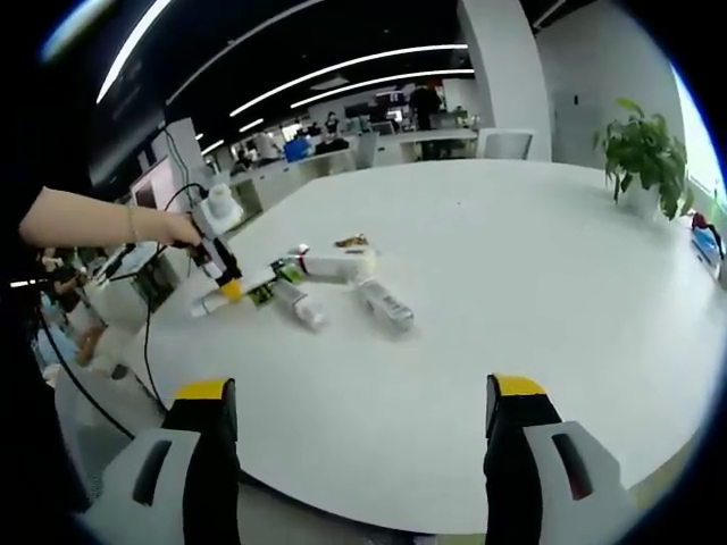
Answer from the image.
At what distance from the camera does point (357, 94) appear?
=> 4.21 meters
How far away from the viewer does point (267, 277) sit?
=> 0.43 meters
Estimate the camera's range to point (299, 82).
=> 3.78 meters
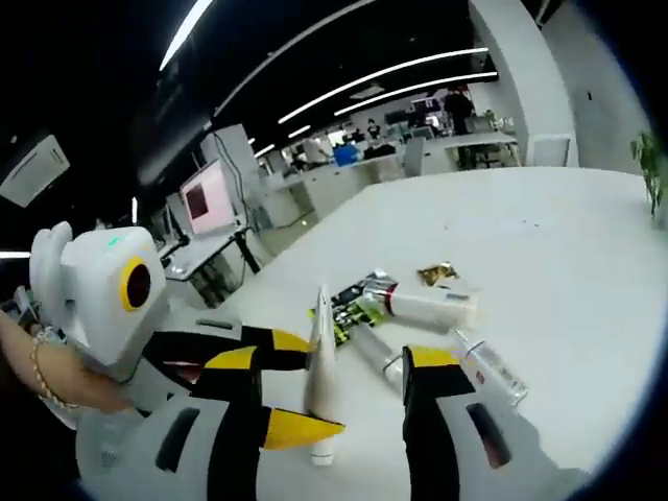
At what distance from the camera does point (492, 305) appear?
=> 0.24 meters
How far away from the viewer does point (462, 308) sit?
=> 0.23 meters
Estimate the camera's range to point (448, 82).
=> 3.29 meters
